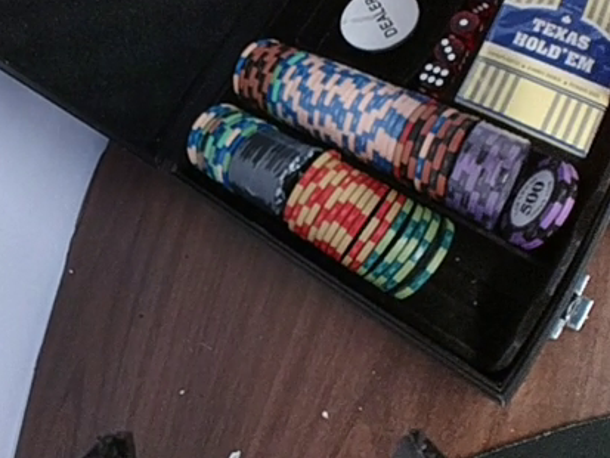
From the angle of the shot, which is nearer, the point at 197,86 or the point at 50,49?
the point at 50,49

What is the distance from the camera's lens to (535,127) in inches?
7.70

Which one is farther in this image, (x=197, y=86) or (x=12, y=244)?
(x=12, y=244)

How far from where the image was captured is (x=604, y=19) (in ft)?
0.62

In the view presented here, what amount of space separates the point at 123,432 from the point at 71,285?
11.1 cm

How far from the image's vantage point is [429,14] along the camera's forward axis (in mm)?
253

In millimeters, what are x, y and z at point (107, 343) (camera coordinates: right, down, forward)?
(-123, 73, 290)

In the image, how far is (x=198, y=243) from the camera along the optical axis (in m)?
0.28

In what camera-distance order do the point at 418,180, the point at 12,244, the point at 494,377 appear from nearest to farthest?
the point at 494,377 < the point at 418,180 < the point at 12,244

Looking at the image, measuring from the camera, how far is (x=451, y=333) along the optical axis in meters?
0.19

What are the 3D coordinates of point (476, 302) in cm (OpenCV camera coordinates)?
(7.3, 3.1, 20.1)

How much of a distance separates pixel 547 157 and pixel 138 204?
0.795ft

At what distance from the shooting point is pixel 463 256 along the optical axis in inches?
8.19

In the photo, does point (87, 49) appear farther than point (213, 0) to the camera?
No

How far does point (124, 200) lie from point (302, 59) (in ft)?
0.53

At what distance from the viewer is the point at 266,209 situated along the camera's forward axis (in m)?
0.23

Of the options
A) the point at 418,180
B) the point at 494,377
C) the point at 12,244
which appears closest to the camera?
the point at 494,377

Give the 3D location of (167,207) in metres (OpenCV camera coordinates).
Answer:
(-0.085, -0.013, 0.300)

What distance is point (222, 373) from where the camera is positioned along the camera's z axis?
0.25 meters

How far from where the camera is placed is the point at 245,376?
0.808 ft

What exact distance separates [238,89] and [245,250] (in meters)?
0.09

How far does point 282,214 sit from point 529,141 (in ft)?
0.38
